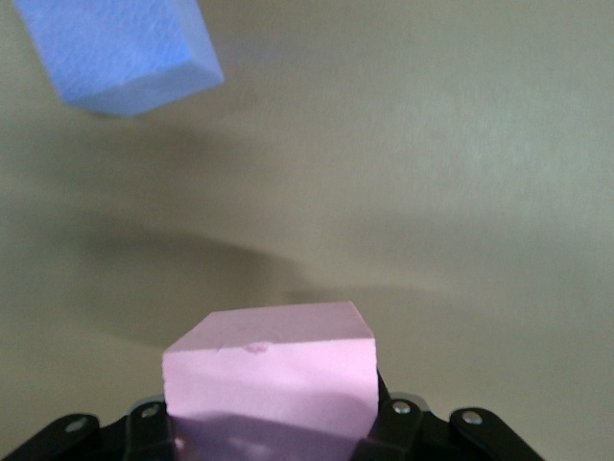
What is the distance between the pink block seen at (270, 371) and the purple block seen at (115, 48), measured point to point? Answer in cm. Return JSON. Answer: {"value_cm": 13.4}
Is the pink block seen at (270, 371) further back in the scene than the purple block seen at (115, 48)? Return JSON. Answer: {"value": false}
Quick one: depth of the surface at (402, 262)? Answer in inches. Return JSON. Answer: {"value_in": 8.9}
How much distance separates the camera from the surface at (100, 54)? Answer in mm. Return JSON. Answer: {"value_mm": 144}
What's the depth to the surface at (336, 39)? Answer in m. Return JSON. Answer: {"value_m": 0.199}
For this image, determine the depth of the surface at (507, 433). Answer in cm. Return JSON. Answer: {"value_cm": 9.8}
